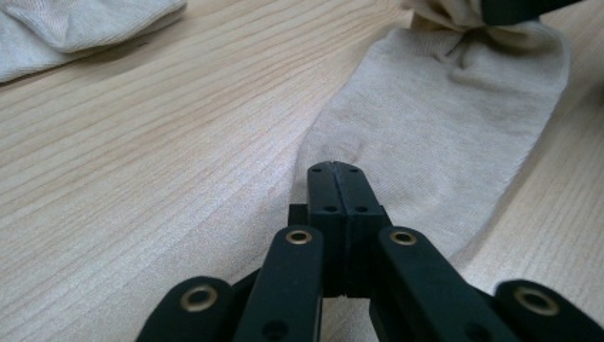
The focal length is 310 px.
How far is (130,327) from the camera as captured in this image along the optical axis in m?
0.089

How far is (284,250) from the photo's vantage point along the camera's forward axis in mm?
64

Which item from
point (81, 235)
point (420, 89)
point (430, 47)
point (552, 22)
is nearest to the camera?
point (81, 235)

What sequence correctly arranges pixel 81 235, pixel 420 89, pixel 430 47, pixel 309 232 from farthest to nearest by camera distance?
pixel 430 47 → pixel 420 89 → pixel 81 235 → pixel 309 232

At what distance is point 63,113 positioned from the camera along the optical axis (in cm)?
12.6

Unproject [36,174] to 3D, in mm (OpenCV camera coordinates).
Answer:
(-96, 1, 111)

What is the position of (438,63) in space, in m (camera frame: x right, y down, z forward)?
(0.071, -0.056, 0.160)

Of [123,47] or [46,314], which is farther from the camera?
[123,47]

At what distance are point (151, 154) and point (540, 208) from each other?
158 millimetres

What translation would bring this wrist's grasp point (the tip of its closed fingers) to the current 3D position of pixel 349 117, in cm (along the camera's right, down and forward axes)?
(1.0, -2.9, 1.2)

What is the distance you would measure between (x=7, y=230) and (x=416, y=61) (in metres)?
0.182

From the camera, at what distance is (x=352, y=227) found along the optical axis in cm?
7.5

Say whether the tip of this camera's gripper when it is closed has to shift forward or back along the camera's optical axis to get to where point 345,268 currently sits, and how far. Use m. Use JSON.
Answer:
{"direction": "back", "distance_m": 0.038}

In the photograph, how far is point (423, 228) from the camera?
0.098 m

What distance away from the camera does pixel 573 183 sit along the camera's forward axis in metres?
0.135

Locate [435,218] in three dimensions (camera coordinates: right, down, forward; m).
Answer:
(0.043, 0.015, 0.100)

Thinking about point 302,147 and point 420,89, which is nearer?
point 302,147

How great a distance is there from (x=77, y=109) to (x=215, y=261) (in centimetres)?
9.0

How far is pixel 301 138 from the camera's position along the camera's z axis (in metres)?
0.127

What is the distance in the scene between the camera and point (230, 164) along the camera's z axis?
12.1 centimetres

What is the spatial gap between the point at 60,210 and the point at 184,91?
66 millimetres

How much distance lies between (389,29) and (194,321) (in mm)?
181

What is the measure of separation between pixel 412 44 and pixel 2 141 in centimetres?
18.8

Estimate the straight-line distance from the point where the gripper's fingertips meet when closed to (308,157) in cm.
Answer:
1.5

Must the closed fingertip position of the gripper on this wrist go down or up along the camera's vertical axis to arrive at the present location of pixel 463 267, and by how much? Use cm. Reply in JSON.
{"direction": "down", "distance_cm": 2.5}

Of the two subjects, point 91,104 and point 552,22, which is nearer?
point 91,104

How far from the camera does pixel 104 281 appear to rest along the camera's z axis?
95 millimetres
